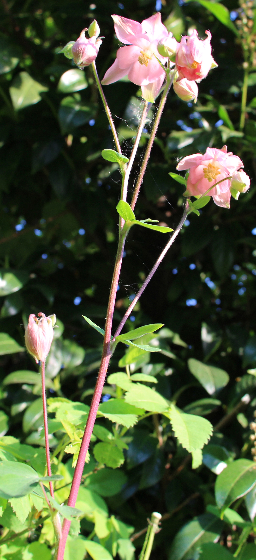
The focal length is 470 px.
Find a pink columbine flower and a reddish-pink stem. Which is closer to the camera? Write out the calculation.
Pink columbine flower: at (138, 55), depth ~ 34.2 cm
Reddish-pink stem: at (46, 426), depth ~ 29.2 cm
Comparison: 29.2 < 34.2
Closer to the camera: reddish-pink stem
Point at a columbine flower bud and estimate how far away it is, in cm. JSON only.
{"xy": [39, 335], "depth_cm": 29.6}
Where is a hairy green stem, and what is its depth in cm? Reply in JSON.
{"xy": [106, 107], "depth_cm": 31.9}
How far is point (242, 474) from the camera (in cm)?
49.0
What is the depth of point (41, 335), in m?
0.296
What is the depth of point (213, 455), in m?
0.566
